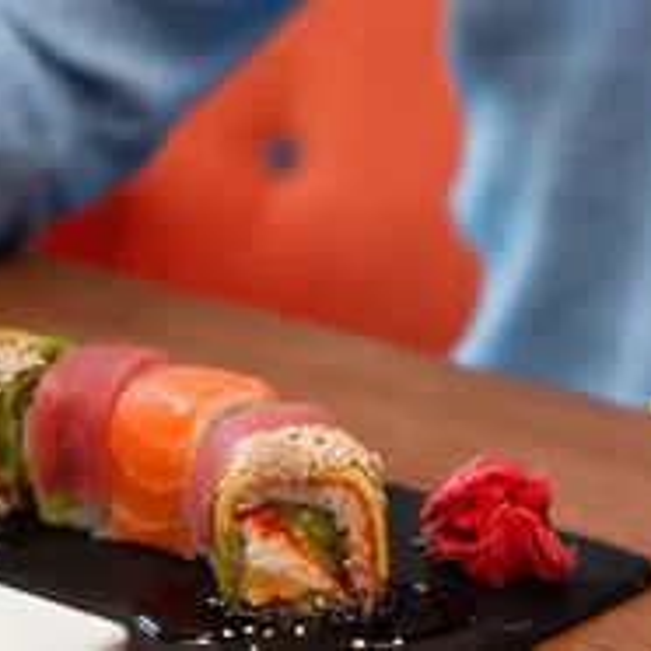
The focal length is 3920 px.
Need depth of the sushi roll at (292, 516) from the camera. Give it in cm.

99.0 centimetres

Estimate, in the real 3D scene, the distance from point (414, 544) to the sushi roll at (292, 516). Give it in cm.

6.1 centimetres

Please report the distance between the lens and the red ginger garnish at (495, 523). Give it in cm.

101.4 centimetres

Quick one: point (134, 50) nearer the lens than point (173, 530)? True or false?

false

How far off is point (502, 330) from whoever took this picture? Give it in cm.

139.3 centimetres

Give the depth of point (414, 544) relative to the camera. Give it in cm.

104.1 centimetres

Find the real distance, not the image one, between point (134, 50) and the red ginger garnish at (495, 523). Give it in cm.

37.7 centimetres

